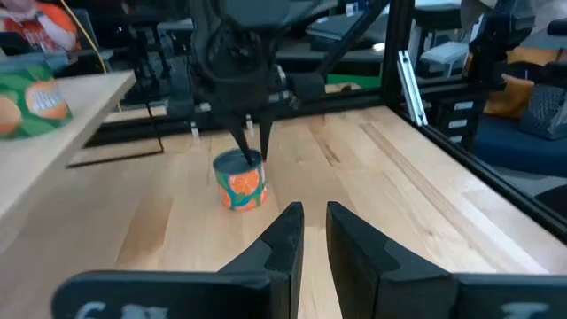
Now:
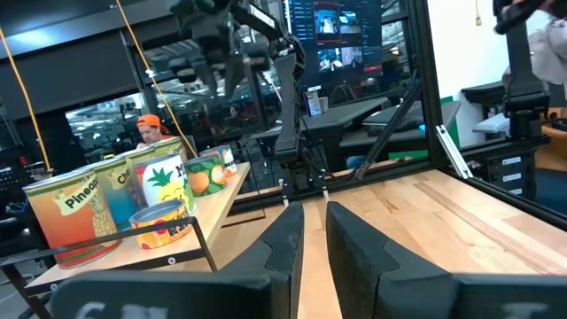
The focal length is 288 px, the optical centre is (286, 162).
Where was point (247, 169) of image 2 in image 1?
[126, 85]
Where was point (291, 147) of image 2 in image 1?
[204, 55]
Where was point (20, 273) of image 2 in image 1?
out of view
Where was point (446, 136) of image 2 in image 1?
[408, 67]
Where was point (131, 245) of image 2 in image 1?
out of view
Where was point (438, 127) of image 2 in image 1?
[401, 53]
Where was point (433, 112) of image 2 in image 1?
[400, 34]
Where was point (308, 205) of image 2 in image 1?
[225, 138]
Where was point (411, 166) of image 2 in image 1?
[358, 98]
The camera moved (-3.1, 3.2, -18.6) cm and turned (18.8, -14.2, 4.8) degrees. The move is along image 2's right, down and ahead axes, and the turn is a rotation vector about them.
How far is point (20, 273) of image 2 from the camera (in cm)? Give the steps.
Same point in image 1: out of view, so can't triangulate
Estimated depth: about 30.5 cm
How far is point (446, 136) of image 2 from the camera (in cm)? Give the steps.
Same point in image 1: (408, 67)
Lens distortion: small
With the camera's turn undone = (408, 67) rotated by (-18.8, 14.2, -4.8) degrees = (487, 145)
Disparity in x = 487 - 446 = 41 px
Pixels from centre = 487 - 286 = 201 px
Depth = (focal length * move right - pixels from centre * move ahead) / disparity = (288 * (-3.1) - 201 * (-18.6)) / 41 = (-892.8 - (-3738.6)) / 41 = 2845.8 / 41 = 69.4 cm
